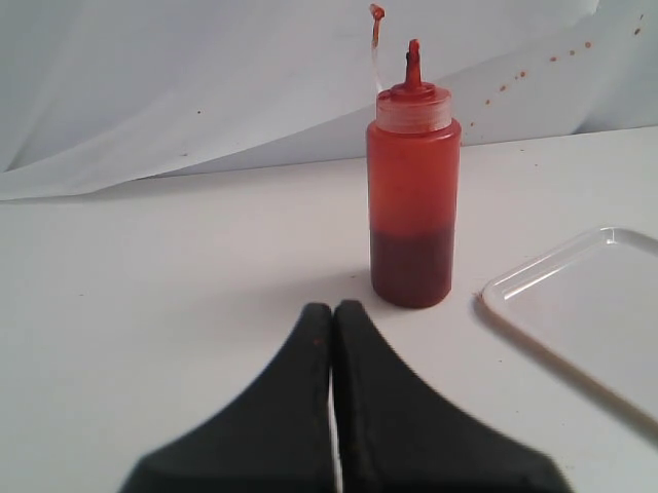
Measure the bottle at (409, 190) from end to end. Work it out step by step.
True span ≈ 19.3 cm
Edges: (402, 306), (419, 52)
Apparent span = √((419 − 402)² + (306 − 52)²) = 255 px
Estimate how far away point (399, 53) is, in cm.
59.7
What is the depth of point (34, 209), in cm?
61.7
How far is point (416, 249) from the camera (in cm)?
38.2
